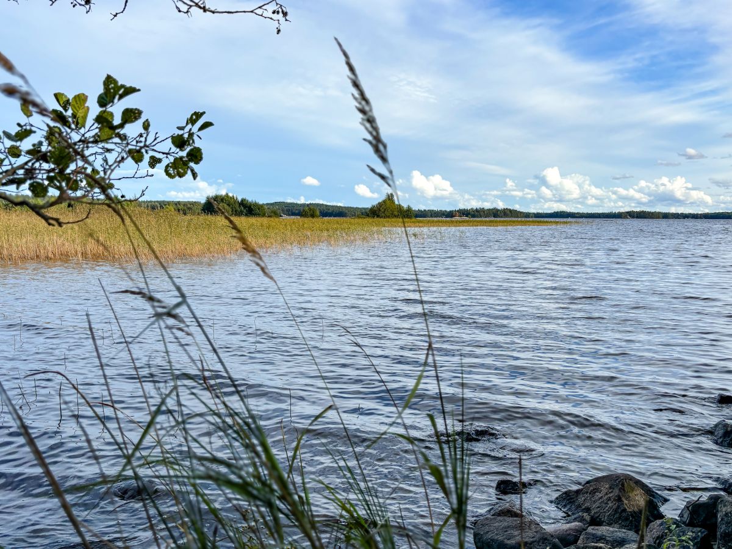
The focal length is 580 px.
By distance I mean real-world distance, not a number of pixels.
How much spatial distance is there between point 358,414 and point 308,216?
67644mm

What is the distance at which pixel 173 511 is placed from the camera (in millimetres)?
3789

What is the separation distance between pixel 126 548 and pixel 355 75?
4.82 ft

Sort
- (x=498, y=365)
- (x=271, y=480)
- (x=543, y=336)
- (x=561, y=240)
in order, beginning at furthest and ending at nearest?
(x=561, y=240) → (x=543, y=336) → (x=498, y=365) → (x=271, y=480)

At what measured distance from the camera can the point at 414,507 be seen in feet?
13.0

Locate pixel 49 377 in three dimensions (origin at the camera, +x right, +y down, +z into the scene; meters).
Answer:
(-3.75, 1.22, 6.86)

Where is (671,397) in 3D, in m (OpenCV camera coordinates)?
(3.38, 1.36, 6.52)

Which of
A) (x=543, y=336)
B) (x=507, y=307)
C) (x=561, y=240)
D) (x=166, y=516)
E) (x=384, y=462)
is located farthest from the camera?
(x=561, y=240)

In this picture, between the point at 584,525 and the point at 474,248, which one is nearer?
the point at 584,525

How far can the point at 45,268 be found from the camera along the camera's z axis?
17.8 metres

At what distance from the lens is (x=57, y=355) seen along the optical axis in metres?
7.78

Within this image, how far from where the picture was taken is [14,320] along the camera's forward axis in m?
10.0

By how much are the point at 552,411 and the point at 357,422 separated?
202 cm

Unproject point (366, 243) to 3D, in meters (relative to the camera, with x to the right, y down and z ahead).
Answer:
(0.02, -1.87, 34.85)

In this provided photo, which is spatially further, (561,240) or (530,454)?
(561,240)

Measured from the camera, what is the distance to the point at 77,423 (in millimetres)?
5418

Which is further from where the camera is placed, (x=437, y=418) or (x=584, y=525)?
(x=437, y=418)

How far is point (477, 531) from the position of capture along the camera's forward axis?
3545mm

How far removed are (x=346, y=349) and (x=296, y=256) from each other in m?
16.4

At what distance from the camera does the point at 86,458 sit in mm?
4616

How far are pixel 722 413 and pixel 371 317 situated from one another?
19.9 ft

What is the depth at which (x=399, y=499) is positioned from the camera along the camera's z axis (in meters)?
4.04

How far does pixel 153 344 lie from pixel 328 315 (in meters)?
3.36
